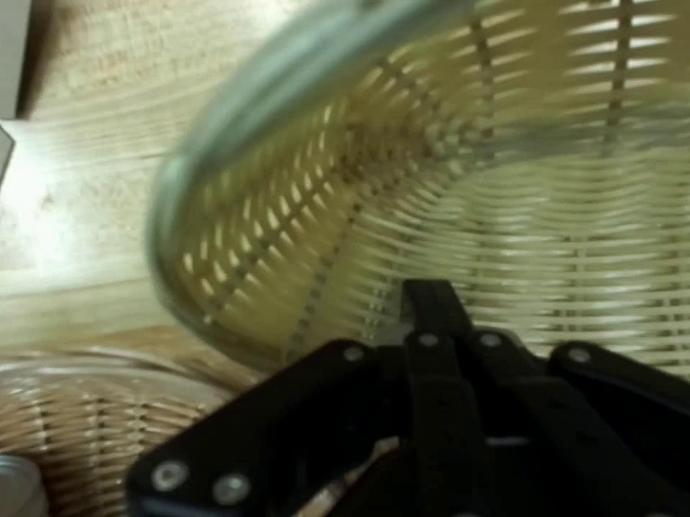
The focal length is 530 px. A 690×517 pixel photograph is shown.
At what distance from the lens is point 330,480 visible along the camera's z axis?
0.371ft

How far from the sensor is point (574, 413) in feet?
0.307

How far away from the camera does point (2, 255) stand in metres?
0.179

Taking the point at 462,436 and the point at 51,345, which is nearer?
the point at 462,436

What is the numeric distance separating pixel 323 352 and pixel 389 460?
0.034m

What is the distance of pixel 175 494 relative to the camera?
7.9 centimetres

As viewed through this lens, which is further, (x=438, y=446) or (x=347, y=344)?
(x=347, y=344)

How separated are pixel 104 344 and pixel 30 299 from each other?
30 mm

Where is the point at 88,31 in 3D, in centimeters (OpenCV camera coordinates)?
(-8.2, -7.2, 16.7)

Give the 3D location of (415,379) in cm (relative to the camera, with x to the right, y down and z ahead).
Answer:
(1.4, 2.4, 10.3)

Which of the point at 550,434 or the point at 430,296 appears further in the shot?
the point at 430,296

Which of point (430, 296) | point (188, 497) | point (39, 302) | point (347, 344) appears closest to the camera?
point (188, 497)

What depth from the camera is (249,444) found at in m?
0.090

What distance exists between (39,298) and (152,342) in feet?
0.136

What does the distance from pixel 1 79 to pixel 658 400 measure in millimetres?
203

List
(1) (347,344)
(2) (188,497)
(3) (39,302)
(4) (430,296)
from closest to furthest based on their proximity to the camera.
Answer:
(2) (188,497)
(1) (347,344)
(4) (430,296)
(3) (39,302)

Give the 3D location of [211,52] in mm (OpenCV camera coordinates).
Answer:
(-43, -66, 168)

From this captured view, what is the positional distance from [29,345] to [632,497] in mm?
189

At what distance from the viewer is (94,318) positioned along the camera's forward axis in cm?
18.4

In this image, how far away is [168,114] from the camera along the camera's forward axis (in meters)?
0.171

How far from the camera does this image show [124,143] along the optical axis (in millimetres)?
173

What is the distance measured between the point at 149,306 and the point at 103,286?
0.017 m

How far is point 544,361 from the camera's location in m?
0.125
